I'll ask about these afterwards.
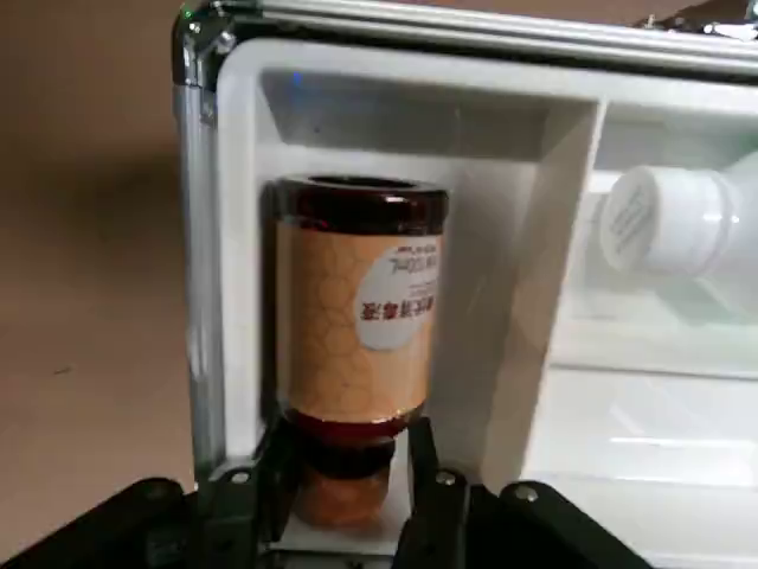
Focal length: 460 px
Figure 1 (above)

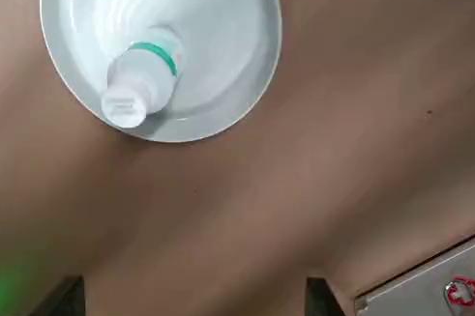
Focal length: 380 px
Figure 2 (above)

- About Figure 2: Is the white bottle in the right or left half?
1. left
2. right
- 1
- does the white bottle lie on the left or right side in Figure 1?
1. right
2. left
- 1
